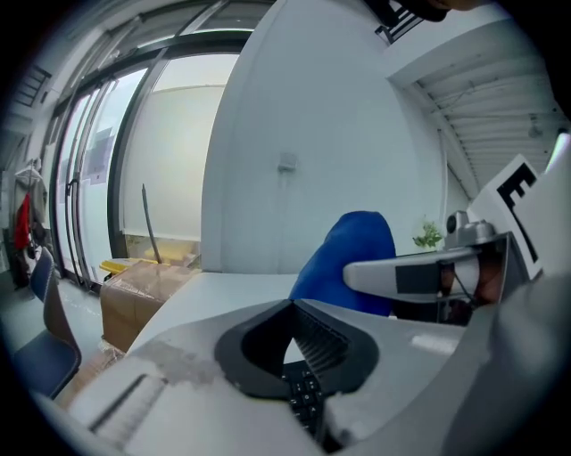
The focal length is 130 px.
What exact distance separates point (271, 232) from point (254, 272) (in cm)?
22.0

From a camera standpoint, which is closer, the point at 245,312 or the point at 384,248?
the point at 245,312

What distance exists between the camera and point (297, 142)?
590 mm

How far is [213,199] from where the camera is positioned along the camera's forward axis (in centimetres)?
52.7

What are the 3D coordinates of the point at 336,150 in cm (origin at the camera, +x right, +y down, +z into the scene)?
(25.7, -43.7, 64.4)

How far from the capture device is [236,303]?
32.6 centimetres

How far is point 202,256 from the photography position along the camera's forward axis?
546 millimetres

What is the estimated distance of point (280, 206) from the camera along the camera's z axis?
24.61 inches

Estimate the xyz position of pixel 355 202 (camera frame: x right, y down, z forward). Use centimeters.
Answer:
(38.0, -16.0, 72.2)

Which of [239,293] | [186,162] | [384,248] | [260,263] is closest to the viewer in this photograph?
[384,248]

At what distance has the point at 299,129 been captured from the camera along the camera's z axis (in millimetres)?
580

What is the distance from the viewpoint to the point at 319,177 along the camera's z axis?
0.648 m

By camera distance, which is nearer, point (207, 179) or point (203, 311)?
point (203, 311)

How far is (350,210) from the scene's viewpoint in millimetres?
721

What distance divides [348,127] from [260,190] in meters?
0.638

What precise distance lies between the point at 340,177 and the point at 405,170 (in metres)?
0.666

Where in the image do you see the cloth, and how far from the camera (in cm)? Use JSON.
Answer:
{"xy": [348, 258], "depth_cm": 11.5}
